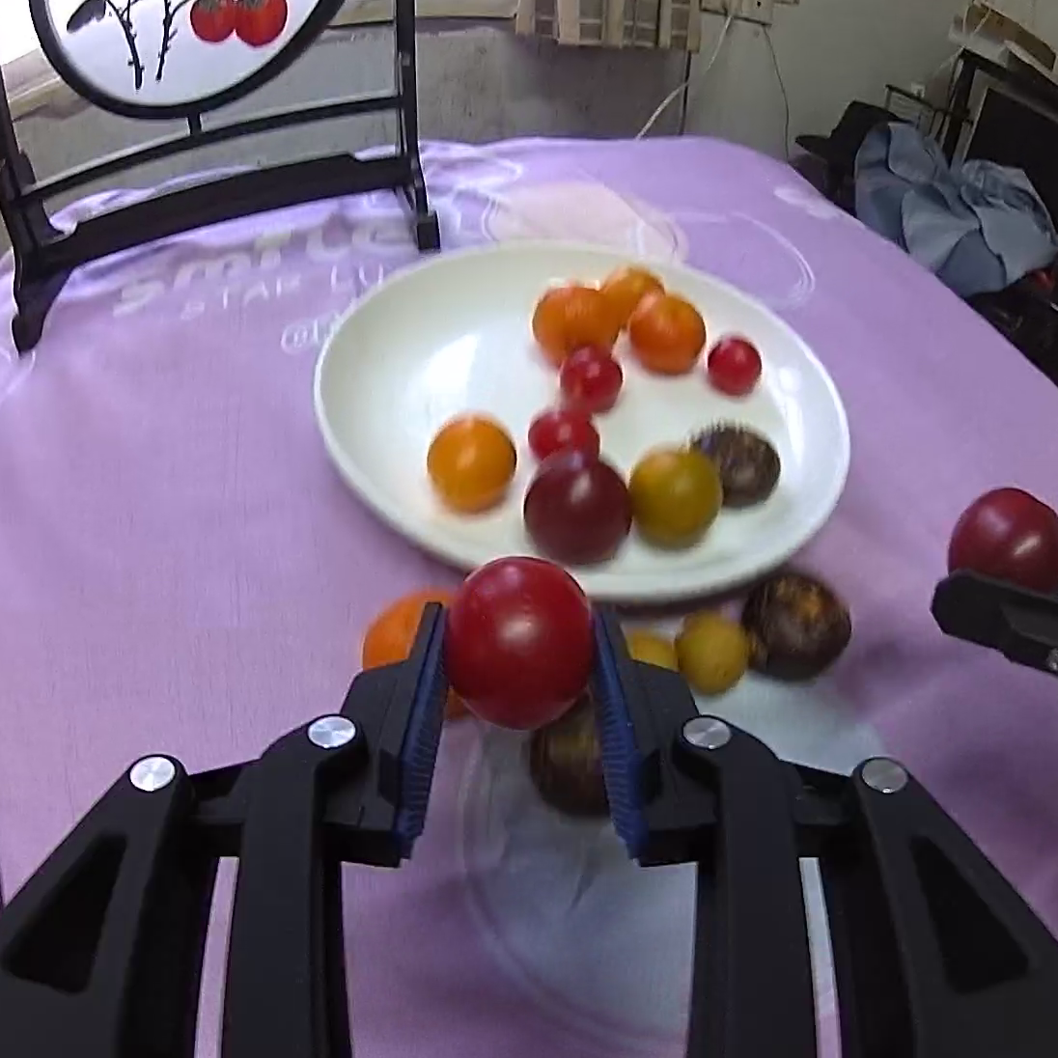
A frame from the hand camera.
distance camera the white plate 12.1 inches
Estimate the red tomato's real width, not how big it looks in the image. 1.1 inches
At what distance from the camera does the red tomato appear? 3.9 inches
